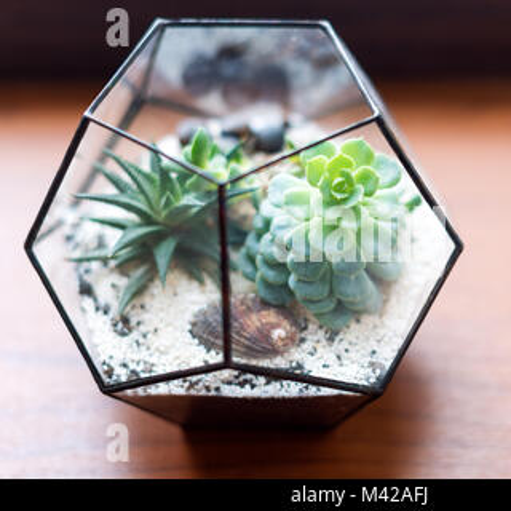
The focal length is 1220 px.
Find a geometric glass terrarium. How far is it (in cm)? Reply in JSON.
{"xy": [240, 230], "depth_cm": 47.4}
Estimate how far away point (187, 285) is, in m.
0.473
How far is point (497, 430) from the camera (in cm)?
50.9
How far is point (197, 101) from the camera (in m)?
0.529
